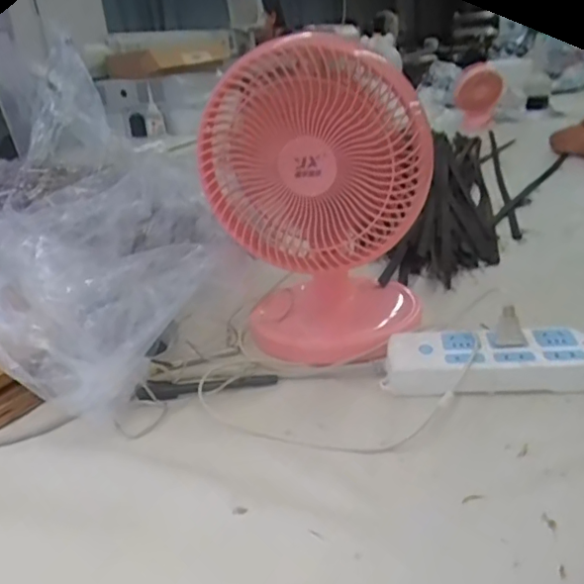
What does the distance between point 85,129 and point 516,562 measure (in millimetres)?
694

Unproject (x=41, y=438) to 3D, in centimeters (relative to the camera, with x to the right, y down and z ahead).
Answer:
(-22.0, 12.8, 51.7)

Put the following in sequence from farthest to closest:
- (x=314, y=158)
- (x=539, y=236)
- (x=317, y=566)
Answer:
(x=539, y=236)
(x=314, y=158)
(x=317, y=566)

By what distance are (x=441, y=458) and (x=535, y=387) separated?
0.121 m

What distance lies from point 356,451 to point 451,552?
0.395 feet

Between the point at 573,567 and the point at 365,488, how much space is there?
0.139 m

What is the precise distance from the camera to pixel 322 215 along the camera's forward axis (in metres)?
0.562

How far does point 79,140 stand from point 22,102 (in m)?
0.131

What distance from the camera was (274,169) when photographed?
1.851ft

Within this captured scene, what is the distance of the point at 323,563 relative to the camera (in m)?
0.370

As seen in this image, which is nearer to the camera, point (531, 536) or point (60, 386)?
point (531, 536)

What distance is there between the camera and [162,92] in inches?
91.46

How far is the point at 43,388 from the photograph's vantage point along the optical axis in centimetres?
49.8

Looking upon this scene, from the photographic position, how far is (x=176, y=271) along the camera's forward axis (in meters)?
0.556

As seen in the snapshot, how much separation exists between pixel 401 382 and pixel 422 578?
203mm

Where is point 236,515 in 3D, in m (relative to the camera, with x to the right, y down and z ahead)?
(-0.039, 0.157, 0.413)

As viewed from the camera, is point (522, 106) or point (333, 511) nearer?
point (333, 511)

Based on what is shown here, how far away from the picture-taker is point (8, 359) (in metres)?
0.498

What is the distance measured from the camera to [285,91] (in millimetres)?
516

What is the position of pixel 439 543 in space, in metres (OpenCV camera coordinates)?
(0.094, 0.161, 0.375)

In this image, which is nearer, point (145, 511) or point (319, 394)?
point (145, 511)

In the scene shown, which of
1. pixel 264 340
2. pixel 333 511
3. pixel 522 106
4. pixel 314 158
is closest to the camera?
pixel 333 511

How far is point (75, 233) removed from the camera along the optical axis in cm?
67.4
